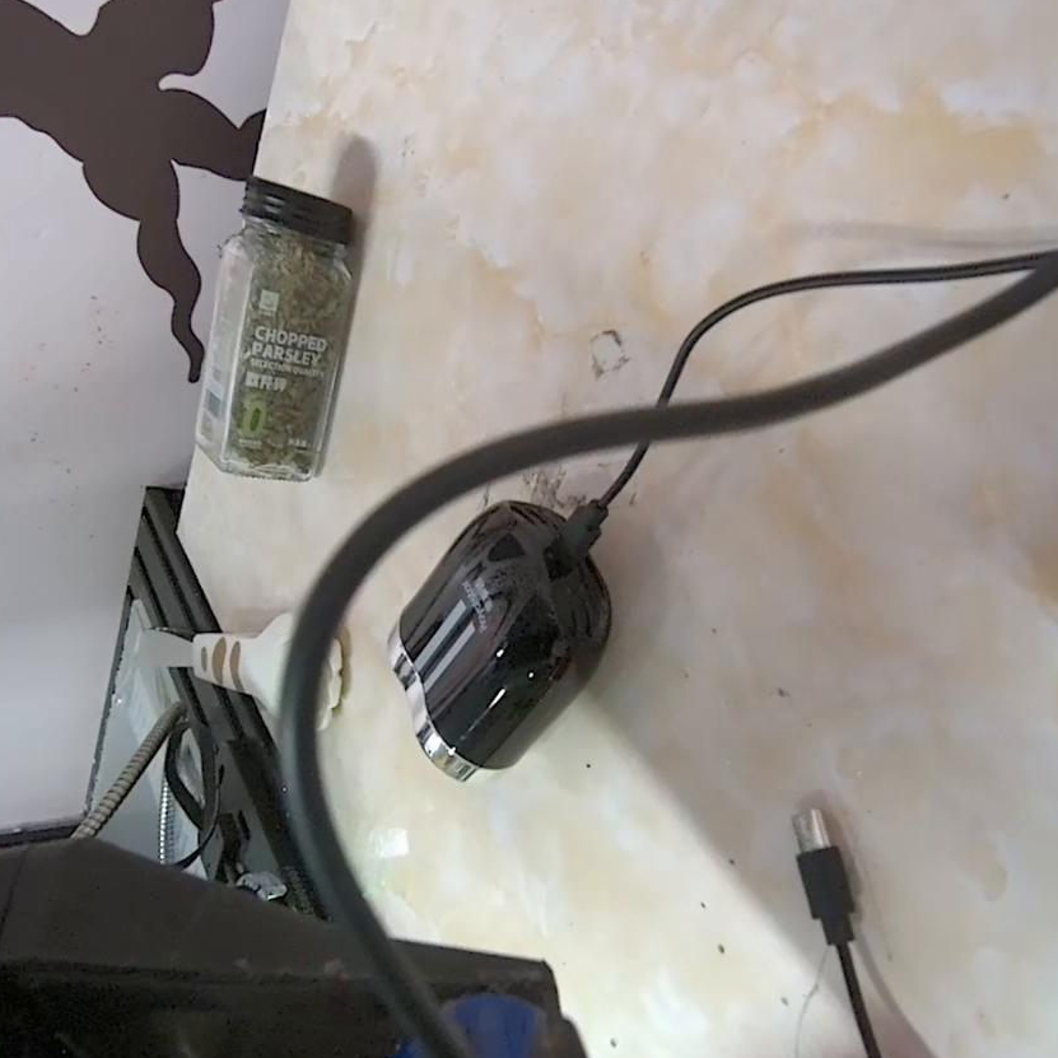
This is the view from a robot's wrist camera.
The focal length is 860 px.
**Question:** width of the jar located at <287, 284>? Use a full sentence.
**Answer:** To grasp the jar located at <287, 284>, the gripper must open about 0.052 metres.

